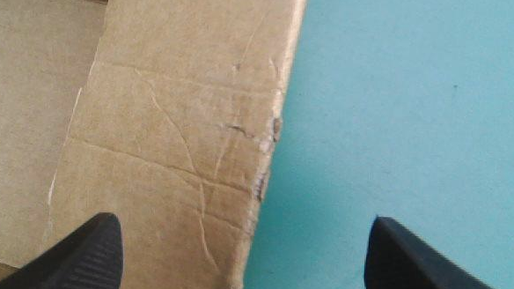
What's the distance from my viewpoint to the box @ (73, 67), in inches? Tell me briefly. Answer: 11.2 inches or so.
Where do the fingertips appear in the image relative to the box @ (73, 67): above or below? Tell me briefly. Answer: In the image, the fingertips are below the box @ (73, 67).
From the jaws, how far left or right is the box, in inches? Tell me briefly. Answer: Roughly 4.3 inches left for the box.
